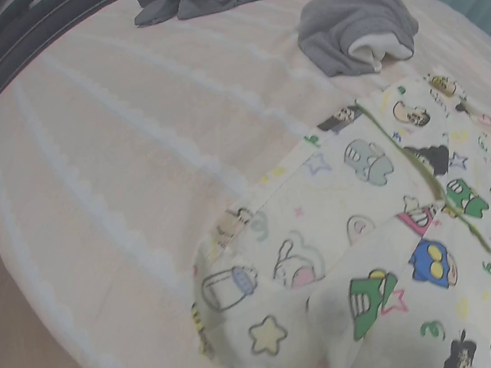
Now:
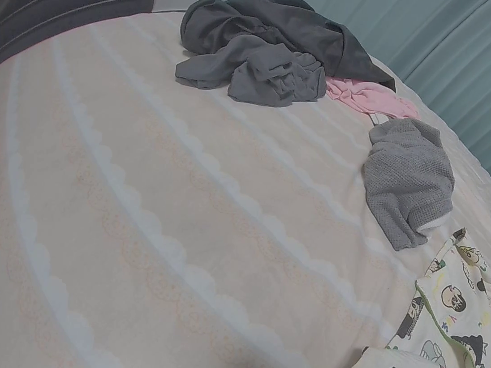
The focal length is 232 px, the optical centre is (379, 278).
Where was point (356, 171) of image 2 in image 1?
[292, 30]
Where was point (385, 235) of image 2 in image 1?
[316, 65]
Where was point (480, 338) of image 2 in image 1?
[445, 148]
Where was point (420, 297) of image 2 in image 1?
[357, 107]
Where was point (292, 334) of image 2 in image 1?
[189, 129]
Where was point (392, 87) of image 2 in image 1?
out of view
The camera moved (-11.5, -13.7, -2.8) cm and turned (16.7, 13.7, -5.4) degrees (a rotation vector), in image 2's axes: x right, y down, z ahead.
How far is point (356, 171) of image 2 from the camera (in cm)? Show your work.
In image 1: (292, 30)
Lens distortion: too large to triangulate
Estimated depth ≈ 29.6 cm
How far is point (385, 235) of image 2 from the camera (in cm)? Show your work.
In image 1: (316, 65)
Lens distortion: too large to triangulate
Estimated depth ≈ 28.0 cm
